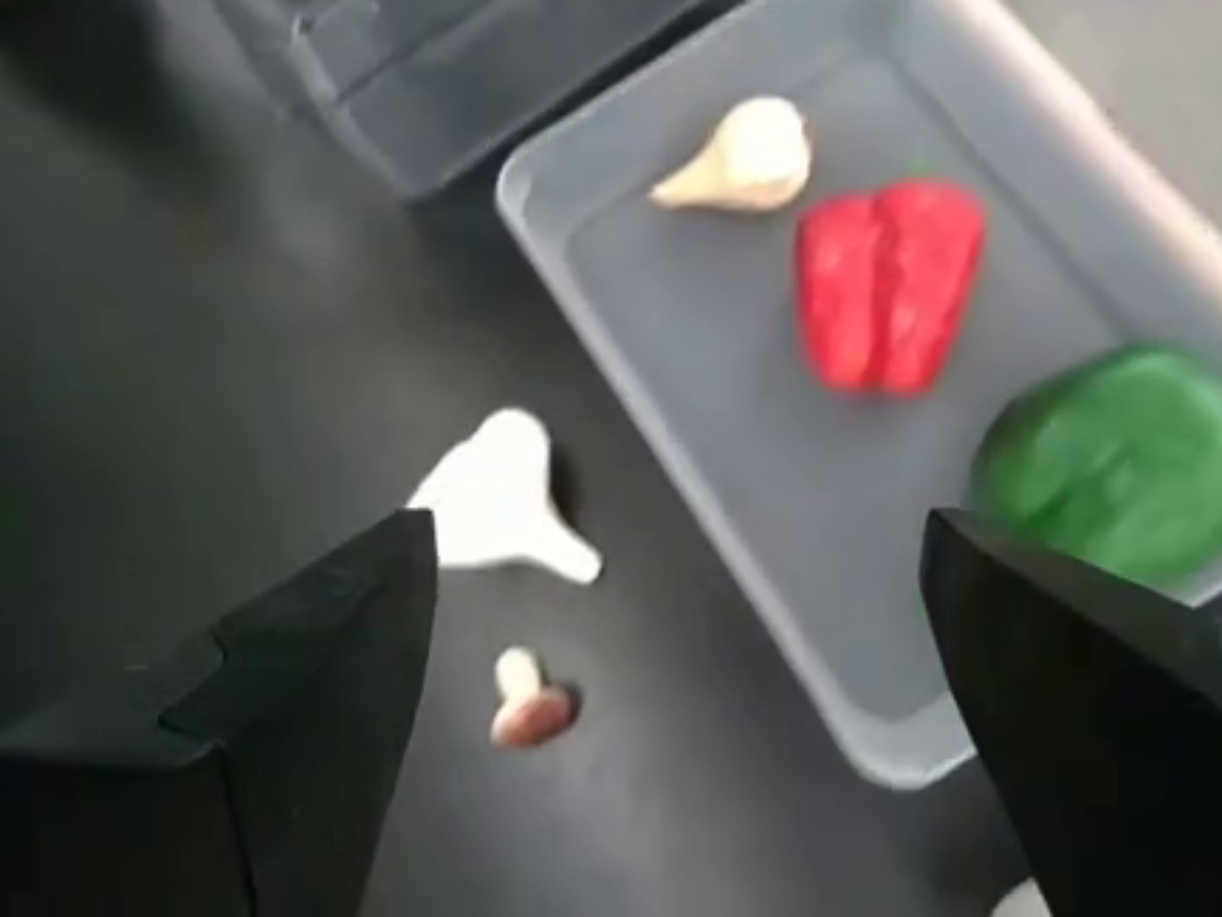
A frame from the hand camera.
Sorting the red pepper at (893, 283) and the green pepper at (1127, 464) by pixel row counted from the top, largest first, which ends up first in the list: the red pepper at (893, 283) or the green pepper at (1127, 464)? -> the green pepper
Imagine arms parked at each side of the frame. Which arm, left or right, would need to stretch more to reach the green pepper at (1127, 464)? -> left
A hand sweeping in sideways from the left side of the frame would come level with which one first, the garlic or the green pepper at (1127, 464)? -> the garlic
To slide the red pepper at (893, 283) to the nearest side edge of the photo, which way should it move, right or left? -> right
